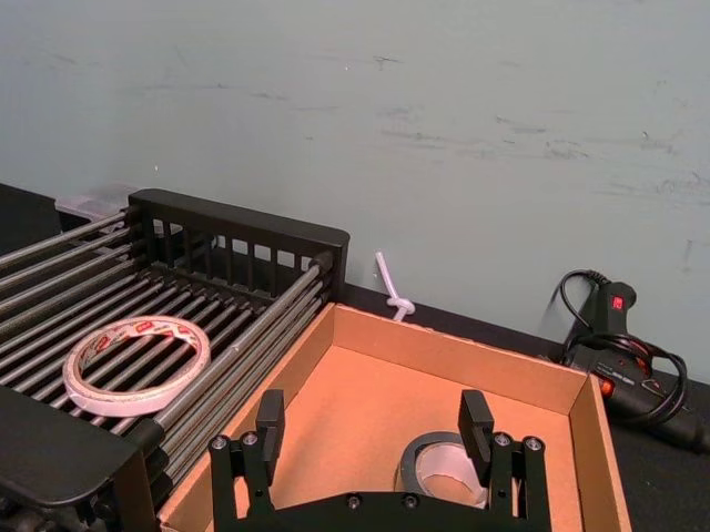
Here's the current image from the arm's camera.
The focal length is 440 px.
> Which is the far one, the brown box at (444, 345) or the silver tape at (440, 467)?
Of the two, the brown box at (444, 345) and the silver tape at (440, 467), the farther is the brown box.
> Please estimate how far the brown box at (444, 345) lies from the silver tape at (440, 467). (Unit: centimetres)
The silver tape at (440, 467) lies at a distance from the brown box at (444, 345) of about 9.9 cm.
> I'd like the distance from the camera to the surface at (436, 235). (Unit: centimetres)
Measured from the camera, the surface at (436, 235) is 41.6 cm away.
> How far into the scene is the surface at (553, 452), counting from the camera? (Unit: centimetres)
The camera's distance to the surface at (553, 452) comes out to 28.8 cm.
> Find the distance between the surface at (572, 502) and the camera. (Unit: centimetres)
By my estimate, the surface at (572, 502) is 25.6 cm from the camera.
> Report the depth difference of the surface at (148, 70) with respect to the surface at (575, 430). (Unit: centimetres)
Behind the surface at (575, 430), at a greater camera distance, sits the surface at (148, 70), by 16.7 cm.
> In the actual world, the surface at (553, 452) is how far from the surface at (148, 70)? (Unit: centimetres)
The Euclidean distance from the surface at (553, 452) to the surface at (148, 70) measures 52.2 cm.
